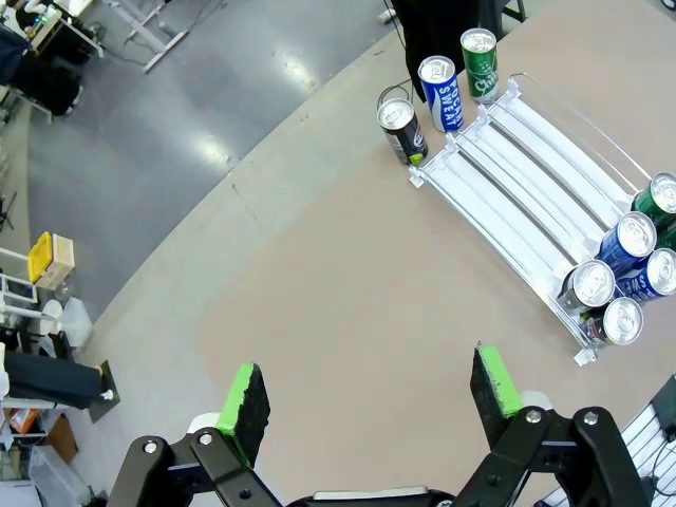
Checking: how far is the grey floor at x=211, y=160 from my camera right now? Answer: Roughly 1.98 m.
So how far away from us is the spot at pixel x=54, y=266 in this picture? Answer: 2.18 m, roughly.
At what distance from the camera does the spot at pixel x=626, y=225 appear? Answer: Roughly 0.33 m.
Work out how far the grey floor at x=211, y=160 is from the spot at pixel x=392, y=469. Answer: Approximately 1.87 m.
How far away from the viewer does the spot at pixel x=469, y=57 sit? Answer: Around 0.48 m.
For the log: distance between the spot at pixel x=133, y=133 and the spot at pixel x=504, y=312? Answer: Approximately 2.70 m.
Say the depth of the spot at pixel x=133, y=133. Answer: I'd estimate 2.36 m.
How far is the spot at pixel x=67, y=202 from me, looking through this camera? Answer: The spot at pixel x=67, y=202 sits about 2.55 m away.
